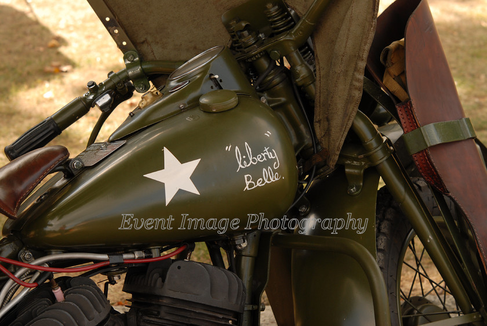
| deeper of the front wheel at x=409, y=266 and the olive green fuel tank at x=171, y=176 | front wheel |
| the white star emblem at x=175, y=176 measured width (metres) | 0.1 |
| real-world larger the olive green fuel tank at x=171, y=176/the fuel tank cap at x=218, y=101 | olive green fuel tank |
